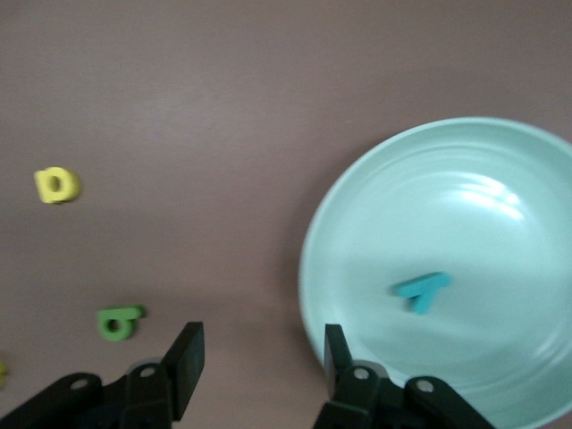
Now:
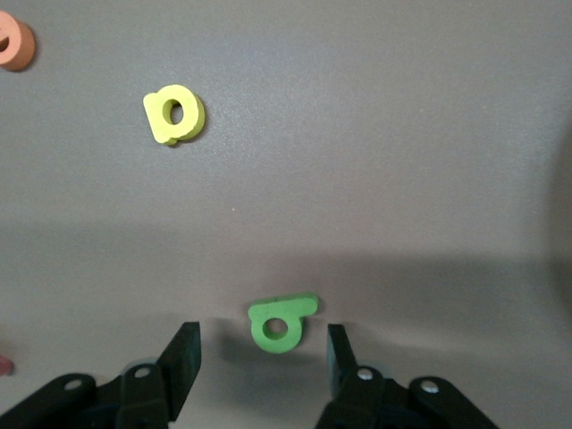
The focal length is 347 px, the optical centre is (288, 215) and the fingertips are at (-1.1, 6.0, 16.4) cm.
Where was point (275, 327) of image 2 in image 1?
[113, 325]
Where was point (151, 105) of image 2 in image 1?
[39, 178]
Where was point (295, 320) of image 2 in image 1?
[126, 321]
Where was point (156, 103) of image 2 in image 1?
[42, 178]
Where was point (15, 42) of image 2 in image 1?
out of view
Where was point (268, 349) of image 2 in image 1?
[107, 339]
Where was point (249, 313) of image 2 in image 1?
[95, 315]
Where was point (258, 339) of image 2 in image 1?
[100, 332]
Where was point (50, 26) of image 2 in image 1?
out of view
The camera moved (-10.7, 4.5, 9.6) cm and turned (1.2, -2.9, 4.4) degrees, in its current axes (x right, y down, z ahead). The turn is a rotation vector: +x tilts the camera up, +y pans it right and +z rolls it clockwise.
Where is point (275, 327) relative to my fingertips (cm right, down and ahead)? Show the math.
Match in image 1: (113, 325)
Lens distortion: small
Without the rotation = (113, 325) rotated by (-1.2, 2.9, -4.4) degrees = (142, 343)
Shift in x = 142 - 275 = -133 px
Pixels from centre = 142 - 288 = -146 px
Depth = (focal length · move right - pixels from centre · move ahead) / shift = (347 · (-10.7) - (-146) · 9.6) / (-133) = (-3712.9 - (-1401.6)) / (-133) = -2311.3 / (-133) = 17.4 cm
Right of the camera = (x - centre x) · depth / focal length = (275 - 288) · 17.4 / 347 = -0.7 cm
Down from the camera = (y - centre y) · depth / focal length = (327 - 215) · 17.4 / 347 = 5.6 cm
Offset = (right, down, depth) - fingertips = (-0.7, 5.6, 17.4) - (-1.1, 6.0, 16.4) = (0.4, -0.4, 1.0) cm
Would the fingertips close on that exact spot? maybe
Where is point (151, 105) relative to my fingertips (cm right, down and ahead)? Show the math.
Match in image 1: (39, 178)
Lens distortion: small
Without the rotation = (39, 178) rotated by (-1.2, 2.9, -4.4) degrees = (63, 204)
Shift in y = 204 - 105 = 99 px
Pixels from centre = 204 - 215 = -11 px
Depth = (focal length · move down - pixels from centre · move ahead) / shift = (347 · 4.5 - (-11) · 9.6) / 99 = (1561.5 - (-105.6)) / 99 = 1667.1 / 99 = 16.8 cm
Right of the camera = (x - centre x) · depth / focal length = (151 - 288) · 16.8 / 347 = -6.6 cm
Down from the camera = (y - centre y) · depth / focal length = (105 - 215) · 16.8 / 347 = -5.3 cm
Offset = (right, down, depth) - fingertips = (-6.6, -5.3, 16.8) - (-1.1, 6.0, 16.4) = (-5.5, -11.3, 0.4) cm
Would the fingertips close on that exact spot? no
